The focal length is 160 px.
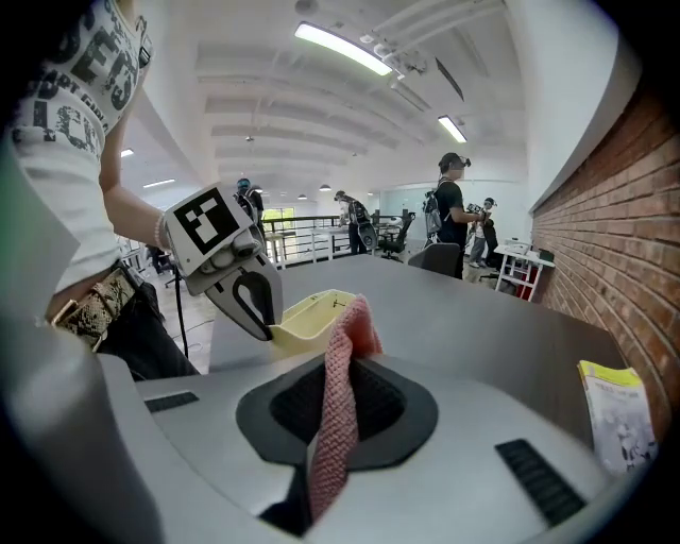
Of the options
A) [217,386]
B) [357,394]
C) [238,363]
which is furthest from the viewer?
[238,363]

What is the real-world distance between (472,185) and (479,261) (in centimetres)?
208.5

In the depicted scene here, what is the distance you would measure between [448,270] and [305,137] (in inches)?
179.15

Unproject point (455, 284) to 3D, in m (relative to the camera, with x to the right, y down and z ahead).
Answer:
(0.415, 0.056, 0.524)

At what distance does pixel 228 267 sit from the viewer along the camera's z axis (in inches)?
6.55

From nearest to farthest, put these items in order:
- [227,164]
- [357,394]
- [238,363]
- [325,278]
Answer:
[357,394]
[238,363]
[325,278]
[227,164]

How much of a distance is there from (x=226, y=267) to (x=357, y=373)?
0.173 metres

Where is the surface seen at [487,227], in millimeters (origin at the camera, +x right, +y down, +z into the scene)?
(2635, -759, 2311)

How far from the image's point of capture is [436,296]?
0.447m

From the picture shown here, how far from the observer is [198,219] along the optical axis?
0.121 m

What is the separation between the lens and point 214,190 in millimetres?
130

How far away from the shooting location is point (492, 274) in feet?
8.225

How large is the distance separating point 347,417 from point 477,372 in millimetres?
261

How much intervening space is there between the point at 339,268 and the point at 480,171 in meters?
5.008

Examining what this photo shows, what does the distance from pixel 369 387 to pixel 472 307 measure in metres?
0.459

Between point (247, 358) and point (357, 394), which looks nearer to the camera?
point (357, 394)

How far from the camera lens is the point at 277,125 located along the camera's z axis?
287.2 cm

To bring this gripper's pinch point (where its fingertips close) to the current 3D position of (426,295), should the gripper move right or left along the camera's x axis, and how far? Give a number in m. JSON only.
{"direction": "right", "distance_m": 0.261}

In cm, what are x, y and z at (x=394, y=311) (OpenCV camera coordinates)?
(12.8, 10.7, 38.5)

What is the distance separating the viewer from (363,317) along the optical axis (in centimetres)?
9.6

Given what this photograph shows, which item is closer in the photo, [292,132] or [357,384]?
[357,384]

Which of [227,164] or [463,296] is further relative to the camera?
[227,164]

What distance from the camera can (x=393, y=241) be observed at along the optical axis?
3.188 meters

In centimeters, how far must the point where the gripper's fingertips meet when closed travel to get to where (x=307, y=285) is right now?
45.7

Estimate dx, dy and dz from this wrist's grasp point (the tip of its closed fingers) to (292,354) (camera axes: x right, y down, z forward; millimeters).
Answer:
(-58, 57, 81)

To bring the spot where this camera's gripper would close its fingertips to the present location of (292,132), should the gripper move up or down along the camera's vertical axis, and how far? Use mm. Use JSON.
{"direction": "up", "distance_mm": 3506}

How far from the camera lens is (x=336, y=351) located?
86 mm
